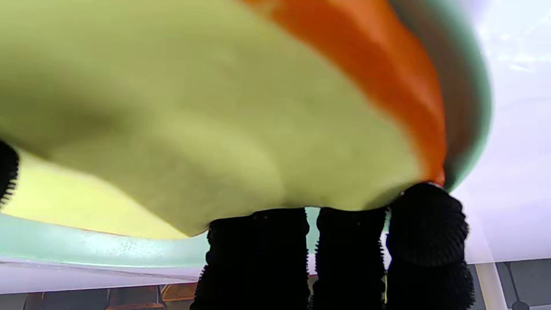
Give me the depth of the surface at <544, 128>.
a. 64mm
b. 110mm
b. 110mm
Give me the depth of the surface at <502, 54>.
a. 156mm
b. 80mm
b. 80mm
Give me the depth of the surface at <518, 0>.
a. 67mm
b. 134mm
a. 67mm
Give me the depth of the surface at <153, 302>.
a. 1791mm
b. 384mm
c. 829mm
b. 384mm
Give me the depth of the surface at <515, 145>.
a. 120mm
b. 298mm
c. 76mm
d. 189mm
a. 120mm
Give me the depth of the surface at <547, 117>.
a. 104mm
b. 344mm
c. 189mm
a. 104mm
